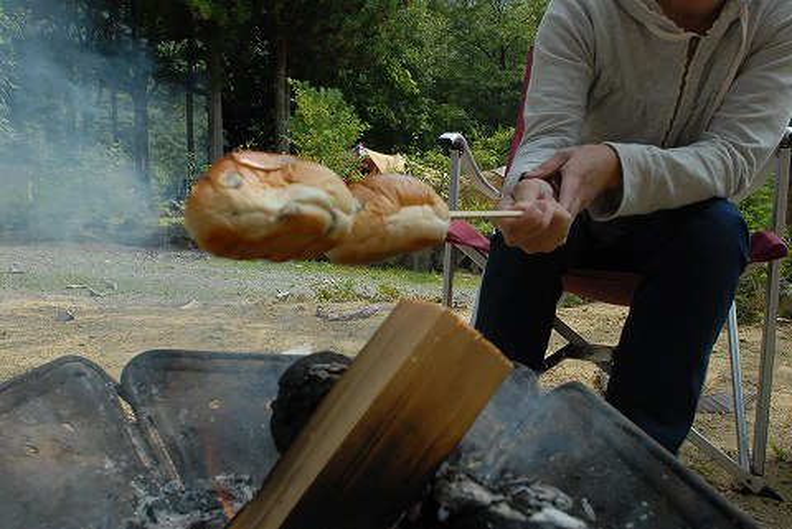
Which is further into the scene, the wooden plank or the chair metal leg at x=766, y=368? the chair metal leg
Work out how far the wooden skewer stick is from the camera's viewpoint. 1.11 meters
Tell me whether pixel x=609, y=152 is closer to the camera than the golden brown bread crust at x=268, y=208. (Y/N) N
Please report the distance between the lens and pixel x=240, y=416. 1.31 meters
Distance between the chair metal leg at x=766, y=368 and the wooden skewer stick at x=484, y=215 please 0.95 meters
